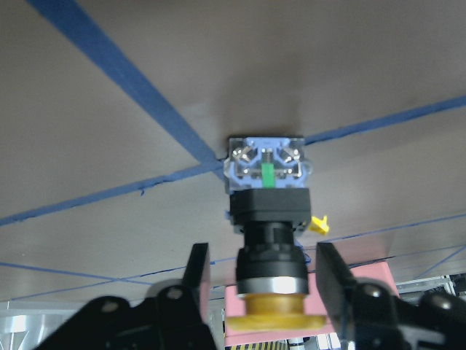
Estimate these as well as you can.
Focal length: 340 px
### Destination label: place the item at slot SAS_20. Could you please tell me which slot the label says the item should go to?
The item should go to slot SAS_20.

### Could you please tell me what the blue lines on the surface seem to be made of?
Probably tape.

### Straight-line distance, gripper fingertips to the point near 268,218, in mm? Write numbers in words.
Thirty-three millimetres.

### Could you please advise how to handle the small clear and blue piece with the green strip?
Gently, holding it by its edges.

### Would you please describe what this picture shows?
A gripper with dark fingers is over a grey surface marked with blue lines, with a black cylindrical object with a yellowish end in front, a small clear and blue piece beyond it, and something pink near the bottom.

